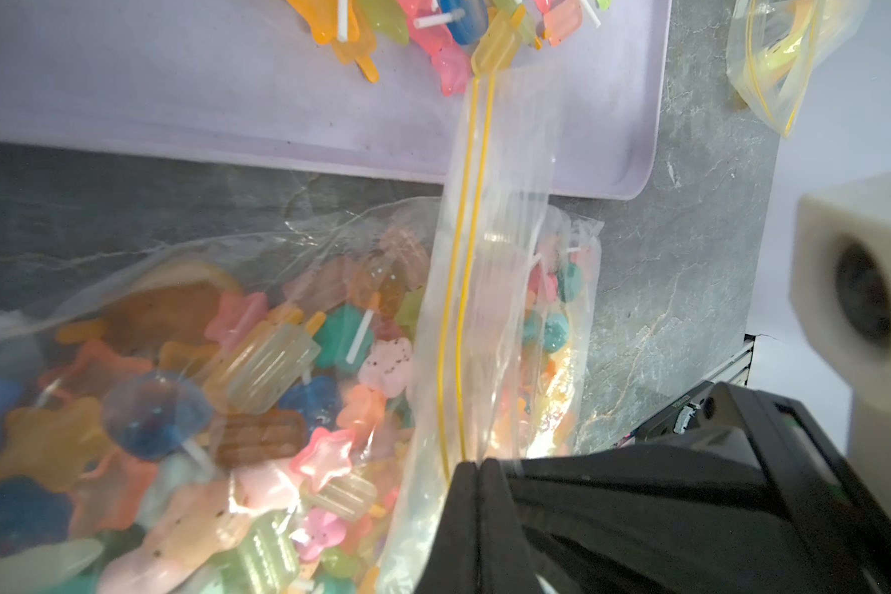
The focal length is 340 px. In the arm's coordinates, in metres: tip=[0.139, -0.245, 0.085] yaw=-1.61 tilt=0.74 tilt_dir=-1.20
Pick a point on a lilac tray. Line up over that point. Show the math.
Lilac tray: at (197, 76)
Where the gripper would land: (427, 443)
Offset right in the picture ≈ -0.045 m
Offset up in the picture ≈ 0.105 m
Picture right, in the arm's axes = (cos(yaw), sin(yaw)) = (cos(-1.61), sin(-1.61)) = (-0.039, -0.999)
Picture up, in the arm's axes = (-sin(yaw), cos(yaw)) = (0.999, -0.039)
Move = offset right * picture right + offset up * picture up = -0.045 * (-0.039, -0.999) + 0.105 * (0.999, -0.039) = (0.107, 0.041) m
Goal = tip + move = (0.139, -0.245) + (0.107, 0.041) = (0.246, -0.204) m
Distance to move = sqrt(0.107^2 + 0.041^2) = 0.115 m
Already lined up (within 0.02 m)? 0.115 >= 0.02, so no
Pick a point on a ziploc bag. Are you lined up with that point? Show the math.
Ziploc bag: at (786, 30)
Where the gripper would land: (427, 443)
Offset right in the picture ≈ 0.367 m
Offset up in the picture ≈ 0.217 m
Picture right, in the arm's axes = (cos(yaw), sin(yaw)) = (cos(-1.61), sin(-1.61)) = (-0.039, -0.999)
Picture up, in the arm's axes = (-sin(yaw), cos(yaw)) = (0.999, -0.039)
Move = offset right * picture right + offset up * picture up = 0.367 * (-0.039, -0.999) + 0.217 * (0.999, -0.039) = (0.202, -0.375) m
Goal = tip + move = (0.139, -0.245) + (0.202, -0.375) = (0.341, -0.620) m
Distance to move = sqrt(0.202^2 + (-0.375)^2) = 0.426 m
Lined up (within 0.02 m)? 0.426 >= 0.02, so no
